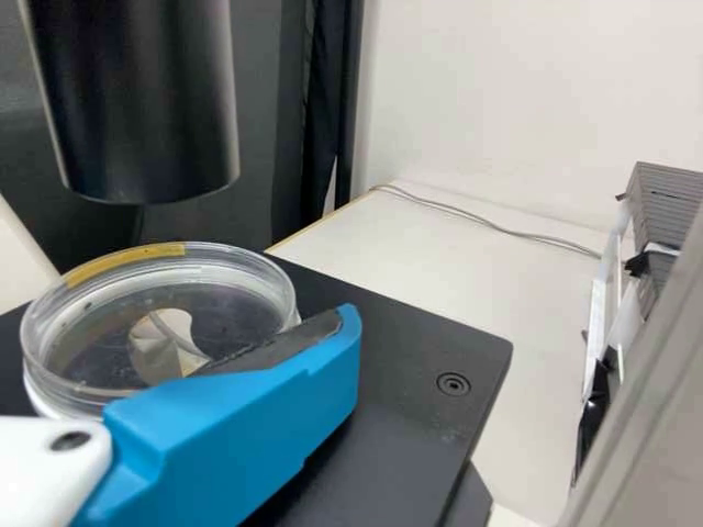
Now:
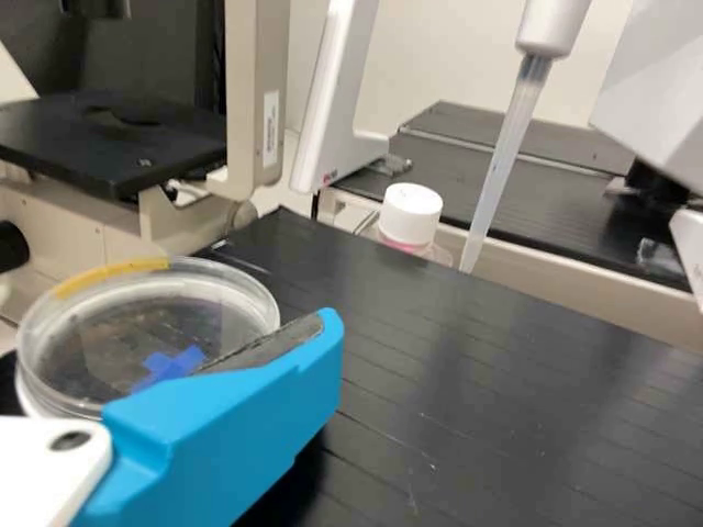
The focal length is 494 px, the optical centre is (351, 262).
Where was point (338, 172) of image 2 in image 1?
out of view
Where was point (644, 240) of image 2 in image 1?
out of view
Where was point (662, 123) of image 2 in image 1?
out of view
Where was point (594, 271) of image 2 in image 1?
out of view
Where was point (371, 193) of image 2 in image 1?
out of view
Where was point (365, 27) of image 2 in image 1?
out of view
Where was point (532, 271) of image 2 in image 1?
out of view
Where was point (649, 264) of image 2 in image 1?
out of view
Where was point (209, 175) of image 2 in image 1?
out of view
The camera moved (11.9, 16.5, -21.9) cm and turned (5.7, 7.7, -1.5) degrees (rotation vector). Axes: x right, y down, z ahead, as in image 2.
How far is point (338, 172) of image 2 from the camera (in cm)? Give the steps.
Match in image 1: out of view, so can't triangulate
Estimated depth ~ 39.1 cm
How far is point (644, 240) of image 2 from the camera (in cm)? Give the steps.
Match in image 1: out of view, so can't triangulate
Estimated depth ~ 38.0 cm
